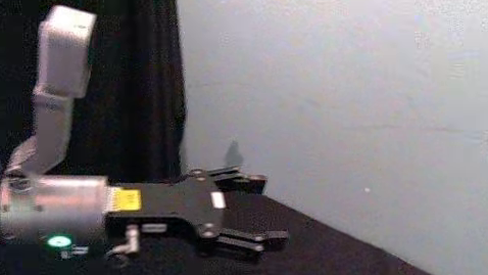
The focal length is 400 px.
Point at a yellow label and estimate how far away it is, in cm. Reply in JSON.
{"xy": [129, 199], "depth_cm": 33.3}
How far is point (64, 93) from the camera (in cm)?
24.3
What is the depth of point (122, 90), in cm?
92.2
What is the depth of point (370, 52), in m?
0.525
